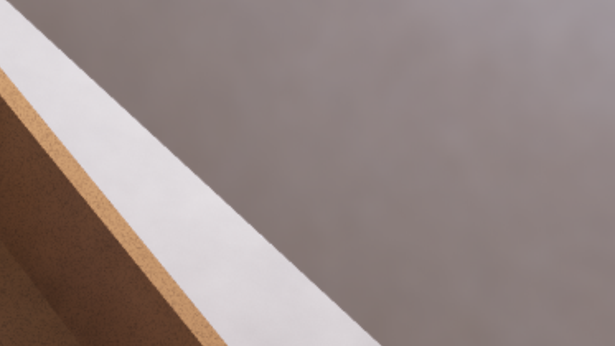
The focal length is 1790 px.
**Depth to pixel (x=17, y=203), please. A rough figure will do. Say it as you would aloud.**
Eight hundred eighteen millimetres.

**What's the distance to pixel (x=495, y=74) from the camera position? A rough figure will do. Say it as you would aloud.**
One thousand eleven millimetres.

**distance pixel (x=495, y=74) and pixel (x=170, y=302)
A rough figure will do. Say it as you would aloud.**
Three hundred thirty-one millimetres.

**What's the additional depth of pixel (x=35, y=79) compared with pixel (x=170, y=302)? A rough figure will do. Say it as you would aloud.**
One hundred ninety-one millimetres.

